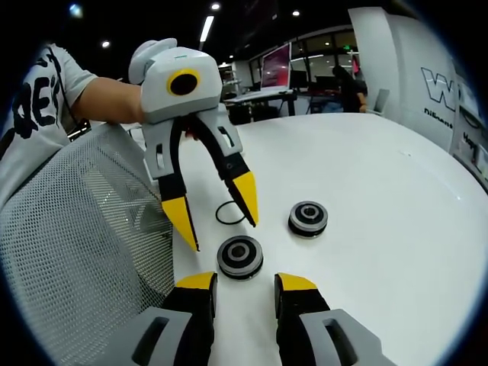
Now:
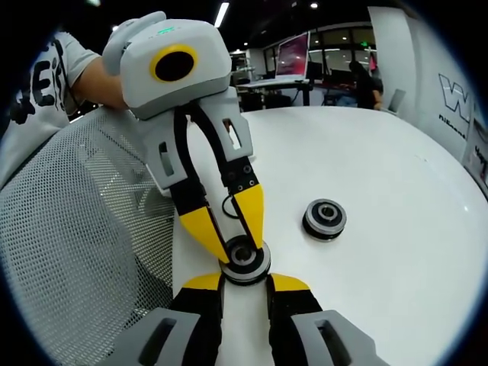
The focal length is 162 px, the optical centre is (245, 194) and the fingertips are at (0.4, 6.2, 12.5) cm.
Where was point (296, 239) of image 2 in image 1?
[283, 237]
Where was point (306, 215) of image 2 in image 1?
[291, 216]
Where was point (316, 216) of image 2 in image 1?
[300, 217]
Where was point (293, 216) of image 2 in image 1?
[279, 218]
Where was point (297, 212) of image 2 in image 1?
[283, 213]
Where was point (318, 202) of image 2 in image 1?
[300, 204]
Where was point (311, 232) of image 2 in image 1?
[296, 231]
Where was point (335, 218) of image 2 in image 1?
[317, 216]
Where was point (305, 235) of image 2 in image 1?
[290, 233]
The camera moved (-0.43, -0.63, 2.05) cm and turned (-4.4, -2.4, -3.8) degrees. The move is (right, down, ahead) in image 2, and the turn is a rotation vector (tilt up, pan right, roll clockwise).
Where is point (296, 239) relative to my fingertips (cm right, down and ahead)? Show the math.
Match in image 1: (283, 237)
Lens distortion: small
Corrected for the turn = (283, 237) rotated by (4.4, 2.4, 3.8) degrees = (287, 227)
Disparity in y = 227 - 239 = -12 px
Pixels from centre = 227 - 194 = 33 px
Depth = (focal length * move down - pixels from centre * move ahead) / disparity = (162 * (-0.63) - 33 * 2.05) / (-12) = (-102.06 - 67.65) / (-12) = -169.71 / (-12) = 14.1 cm
Right of the camera ~ 4.8 cm
Down from the camera ~ 4.2 cm
From the fingertips = (right, down, depth) - fingertips = (4.8, 4.2, 14.1) - (0.4, 6.2, 12.5) = (4.4, -2.0, 1.6) cm
Between the fingers? no
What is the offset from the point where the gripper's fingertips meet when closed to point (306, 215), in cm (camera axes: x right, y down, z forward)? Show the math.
Match in image 1: (291, 216)
Lens distortion: too large to triangulate
Depth ~ 14.4 cm
Right of the camera ~ 5.7 cm
Down from the camera ~ 2.0 cm
From the fingertips = (right, down, depth) - fingertips = (5.7, 2.0, 14.4) - (0.4, 6.2, 12.5) = (5.3, -4.2, 1.9) cm
Between the fingers? no
